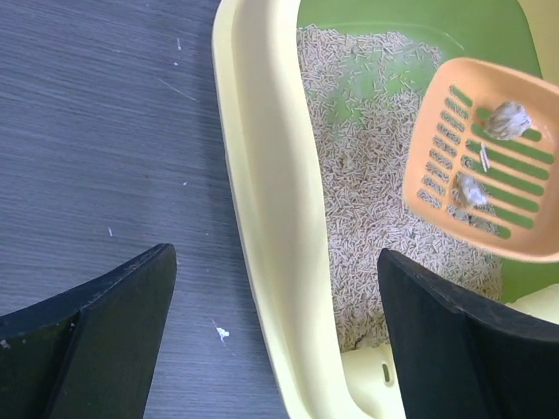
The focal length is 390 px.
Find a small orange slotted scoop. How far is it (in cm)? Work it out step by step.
Location: (539, 178)
Opposite edges: (487, 249), (538, 78)
Size in pixels = sqrt((538 - 487)^2 + (249 - 78)^2) = 178 px
Actual size ≈ 10.5 cm
Distance from the camera = focal length * actual size / size in pixels = 390 * 10.5 / 178 = 23.0 cm
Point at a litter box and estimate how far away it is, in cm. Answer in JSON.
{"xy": [531, 20], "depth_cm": 29.6}
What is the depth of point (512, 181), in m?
0.231
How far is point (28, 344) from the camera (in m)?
0.062
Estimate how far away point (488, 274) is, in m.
0.378
